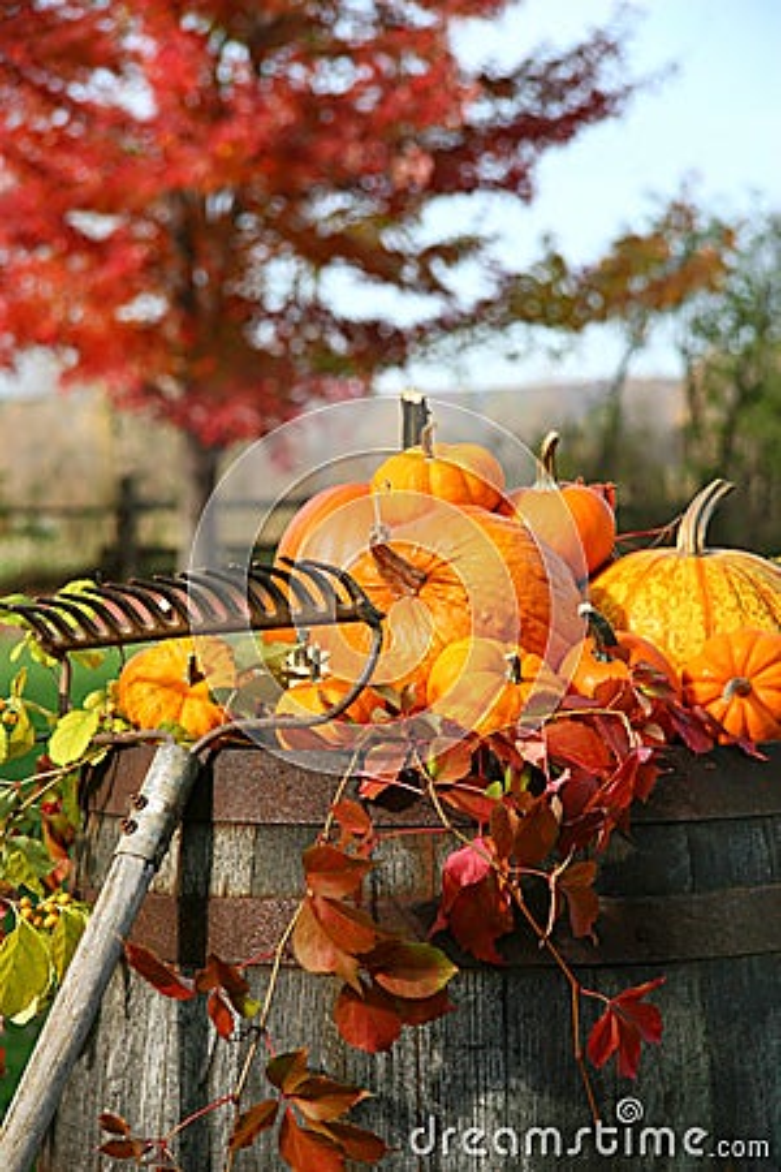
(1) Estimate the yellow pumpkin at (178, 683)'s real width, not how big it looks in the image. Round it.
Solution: roughly 0.1 m
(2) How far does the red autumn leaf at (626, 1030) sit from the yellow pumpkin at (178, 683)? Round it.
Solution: roughly 0.5 m
